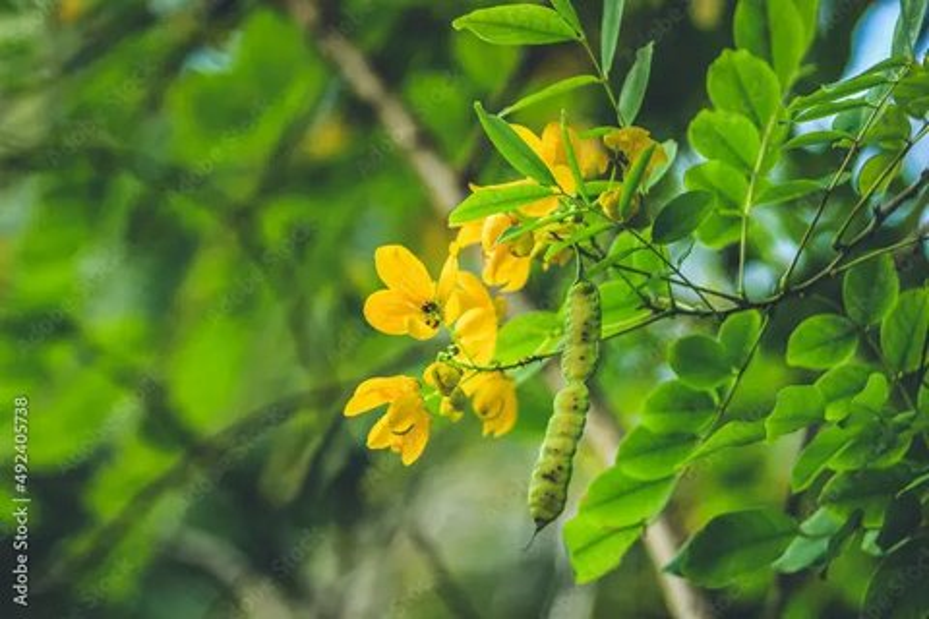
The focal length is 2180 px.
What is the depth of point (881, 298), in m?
0.787
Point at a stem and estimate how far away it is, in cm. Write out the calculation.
Position in the image: (833, 186)
Edges: (780, 289), (893, 82)
Size in pixels = sqrt((893 - 780)^2 + (289 - 82)^2) = 236 px
Physical size ≈ 8.1 cm
Depth = focal length * physical size / size in pixels = 2180 * 8.1 / 236 = 74.8 cm
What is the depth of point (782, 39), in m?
0.826
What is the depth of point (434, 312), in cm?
76.3
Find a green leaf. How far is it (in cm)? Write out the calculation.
Position in the image: (734, 546)
Edges: (670, 571), (794, 523)
Size in pixels = sqrt((794 - 670)^2 + (571 - 523)^2) = 133 px
Physical size ≈ 4.8 cm
Depth = focal length * physical size / size in pixels = 2180 * 4.8 / 133 = 78.7 cm
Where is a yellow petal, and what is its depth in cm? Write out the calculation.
Position in the image: (378, 393)
Edges: (345, 407), (415, 380)
Size in pixels = sqrt((415 - 345)^2 + (407 - 380)^2) = 75 px
Physical size ≈ 2.6 cm
Depth = focal length * physical size / size in pixels = 2180 * 2.6 / 75 = 75.6 cm
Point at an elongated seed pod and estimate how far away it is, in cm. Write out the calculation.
Position in the image: (558, 453)
Edges: (537, 530), (577, 382)
Size in pixels = sqrt((577 - 537)^2 + (530 - 382)^2) = 153 px
Physical size ≈ 4.7 cm
Depth = focal length * physical size / size in pixels = 2180 * 4.7 / 153 = 67.0 cm
